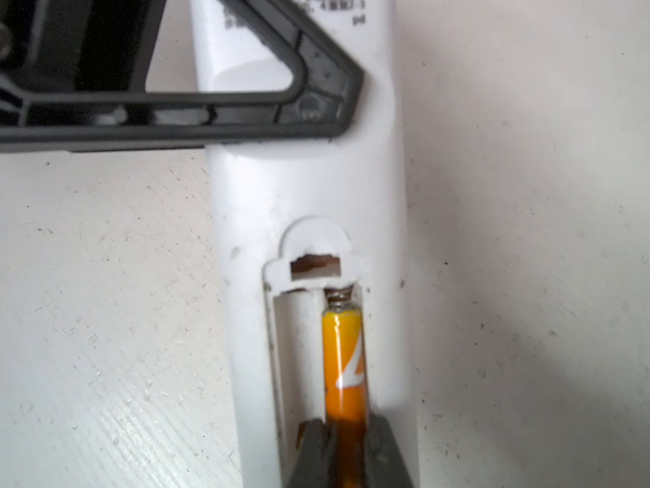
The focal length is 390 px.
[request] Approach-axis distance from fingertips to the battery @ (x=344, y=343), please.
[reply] 0.8cm
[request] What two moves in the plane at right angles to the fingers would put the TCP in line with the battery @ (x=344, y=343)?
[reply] Right 0.0cm, up 2.0cm
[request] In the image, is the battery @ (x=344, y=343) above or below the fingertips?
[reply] Above
